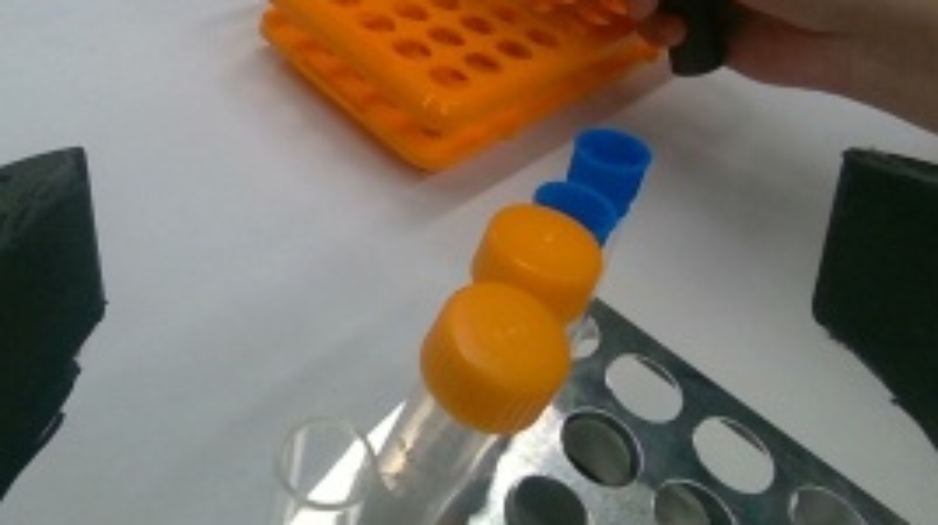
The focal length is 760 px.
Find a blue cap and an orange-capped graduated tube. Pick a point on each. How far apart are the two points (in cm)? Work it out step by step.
Blue cap: pixel (610, 155), depth ≈ 16.2 cm
Orange-capped graduated tube: pixel (495, 355), depth ≈ 10.9 cm
Difference in the image plane ≈ 4.4 cm
Depth difference = 16.2 − 10.9 = 5.3 cm
Straight-line distance = √(difference in the image plane² + depth difference²) = √(4.4² + 5.3²) = 6.9 cm
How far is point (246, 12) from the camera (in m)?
0.411
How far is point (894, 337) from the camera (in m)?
0.084
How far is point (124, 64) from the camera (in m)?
0.356
